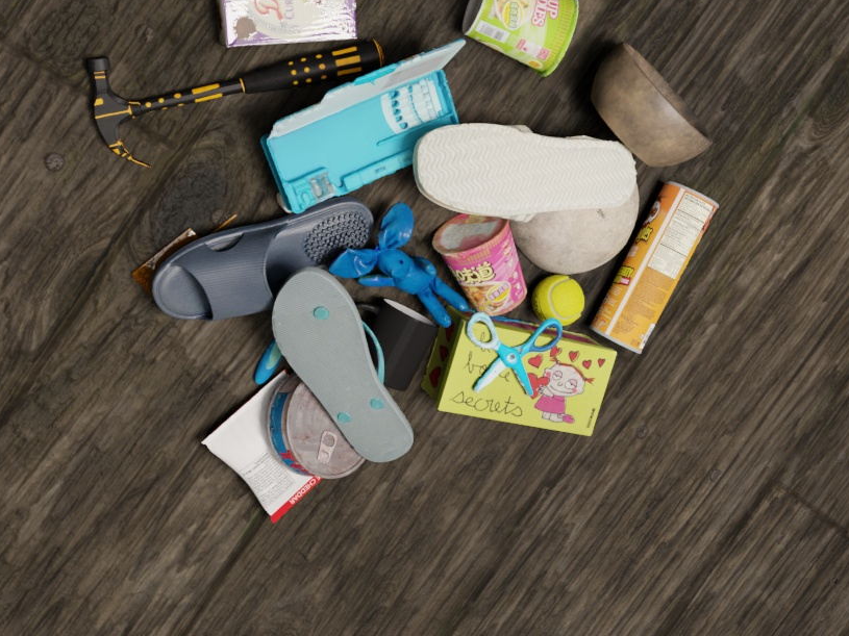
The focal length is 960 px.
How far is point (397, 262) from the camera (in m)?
1.087
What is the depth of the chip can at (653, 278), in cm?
124.0
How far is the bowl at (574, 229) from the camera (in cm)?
118.7
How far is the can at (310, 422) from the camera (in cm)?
113.1
